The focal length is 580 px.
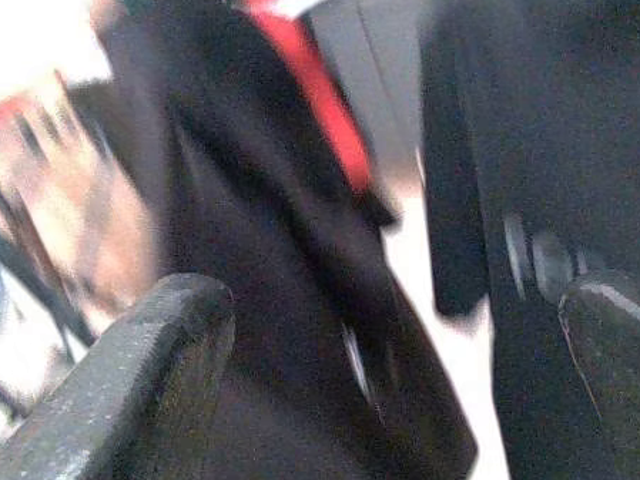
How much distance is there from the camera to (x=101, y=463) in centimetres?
6.1

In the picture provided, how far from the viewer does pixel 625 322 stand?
7.8cm

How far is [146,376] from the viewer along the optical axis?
0.07 meters

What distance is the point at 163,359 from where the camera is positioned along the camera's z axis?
0.06m

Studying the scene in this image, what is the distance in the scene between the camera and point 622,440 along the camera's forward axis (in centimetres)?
8.0

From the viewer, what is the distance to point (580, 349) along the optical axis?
9.3 centimetres

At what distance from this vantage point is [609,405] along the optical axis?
8.3cm

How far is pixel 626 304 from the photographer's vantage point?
79mm

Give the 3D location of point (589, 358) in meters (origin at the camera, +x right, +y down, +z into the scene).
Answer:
(0.043, 0.019, 0.090)

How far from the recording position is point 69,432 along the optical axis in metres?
0.06
